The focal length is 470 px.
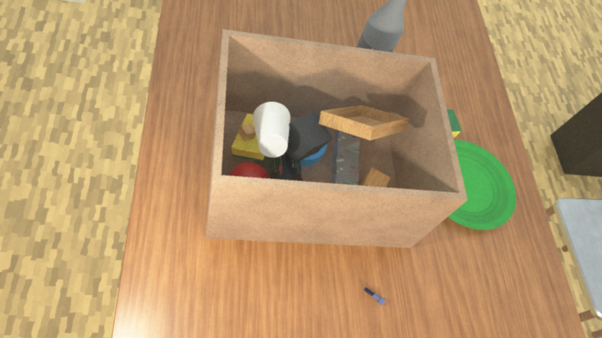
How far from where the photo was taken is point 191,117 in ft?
3.215

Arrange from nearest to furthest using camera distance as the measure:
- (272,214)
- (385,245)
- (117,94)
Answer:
(272,214)
(385,245)
(117,94)

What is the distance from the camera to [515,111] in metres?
2.572

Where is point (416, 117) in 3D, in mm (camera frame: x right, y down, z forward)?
(227, -101, 936)

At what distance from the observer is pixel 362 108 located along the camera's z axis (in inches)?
37.68

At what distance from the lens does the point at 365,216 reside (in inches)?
31.38

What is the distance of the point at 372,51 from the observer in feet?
2.872

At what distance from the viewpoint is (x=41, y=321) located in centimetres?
157.9

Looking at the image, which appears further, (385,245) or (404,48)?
(404,48)

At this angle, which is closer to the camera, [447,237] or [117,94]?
[447,237]

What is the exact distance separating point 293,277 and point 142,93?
1.525m

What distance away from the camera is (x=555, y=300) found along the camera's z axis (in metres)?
0.953

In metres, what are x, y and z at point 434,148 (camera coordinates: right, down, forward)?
(0.239, -0.037, 0.852)

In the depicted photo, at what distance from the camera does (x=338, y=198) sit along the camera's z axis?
73.3cm

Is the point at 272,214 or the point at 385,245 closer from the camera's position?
the point at 272,214

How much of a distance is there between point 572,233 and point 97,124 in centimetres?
187.4

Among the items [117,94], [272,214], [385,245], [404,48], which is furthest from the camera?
[117,94]

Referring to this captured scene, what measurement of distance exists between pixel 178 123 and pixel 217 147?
0.299m

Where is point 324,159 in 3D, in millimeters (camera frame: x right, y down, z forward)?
(49, -20, 997)

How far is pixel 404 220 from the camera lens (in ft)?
2.682

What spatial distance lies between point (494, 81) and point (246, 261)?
0.816m

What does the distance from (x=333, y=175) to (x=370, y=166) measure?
9.8 centimetres

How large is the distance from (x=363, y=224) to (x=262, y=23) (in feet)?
1.951
